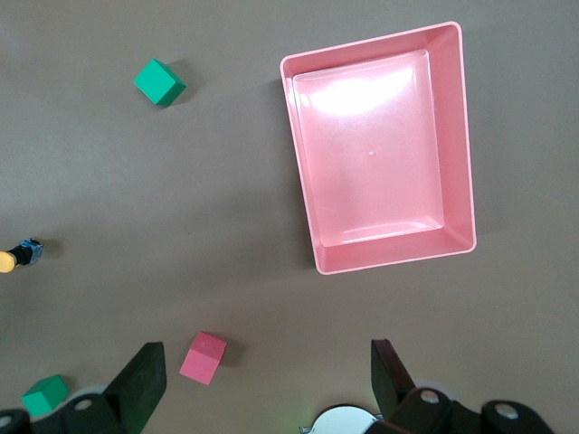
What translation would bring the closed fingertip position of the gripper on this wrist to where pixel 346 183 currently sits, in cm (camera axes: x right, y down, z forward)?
(10.5, -12.1, 44.3)

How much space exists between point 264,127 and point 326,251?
240mm

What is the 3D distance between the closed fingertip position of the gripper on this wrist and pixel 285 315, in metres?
0.527

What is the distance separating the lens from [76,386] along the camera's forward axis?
2.438ft

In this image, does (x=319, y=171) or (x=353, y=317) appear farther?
(x=353, y=317)

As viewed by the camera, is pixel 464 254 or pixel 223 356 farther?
pixel 223 356

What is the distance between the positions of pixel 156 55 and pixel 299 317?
1.730ft

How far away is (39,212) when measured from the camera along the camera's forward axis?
648 millimetres

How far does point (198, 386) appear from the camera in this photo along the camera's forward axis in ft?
2.384

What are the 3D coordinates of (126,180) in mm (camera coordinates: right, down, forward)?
(-297, -68, 625)

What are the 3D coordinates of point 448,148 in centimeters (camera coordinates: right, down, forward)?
(24.5, -10.9, 54.5)

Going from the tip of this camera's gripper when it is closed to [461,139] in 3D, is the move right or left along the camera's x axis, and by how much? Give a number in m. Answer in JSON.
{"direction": "right", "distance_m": 0.252}

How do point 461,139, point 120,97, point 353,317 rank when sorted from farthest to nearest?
1. point 353,317
2. point 120,97
3. point 461,139

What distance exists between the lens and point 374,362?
0.477ft

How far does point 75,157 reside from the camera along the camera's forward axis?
61.9 cm

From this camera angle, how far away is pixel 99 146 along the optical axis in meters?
0.612

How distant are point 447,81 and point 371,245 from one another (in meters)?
0.280

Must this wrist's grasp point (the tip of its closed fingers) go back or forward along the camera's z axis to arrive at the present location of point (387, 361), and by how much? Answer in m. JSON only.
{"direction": "back", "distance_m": 0.037}

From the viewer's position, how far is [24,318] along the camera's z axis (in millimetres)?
707

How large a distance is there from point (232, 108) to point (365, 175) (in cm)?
25.3

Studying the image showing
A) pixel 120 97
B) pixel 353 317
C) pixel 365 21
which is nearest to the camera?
pixel 365 21

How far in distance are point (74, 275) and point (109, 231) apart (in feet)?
0.406

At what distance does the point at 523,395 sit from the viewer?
692 millimetres

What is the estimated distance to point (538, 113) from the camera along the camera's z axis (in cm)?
56.0

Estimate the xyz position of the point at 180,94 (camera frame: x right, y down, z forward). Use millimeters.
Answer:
(-186, -208, 584)

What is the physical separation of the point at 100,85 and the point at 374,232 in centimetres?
53.4

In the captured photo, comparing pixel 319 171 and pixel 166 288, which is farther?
pixel 166 288
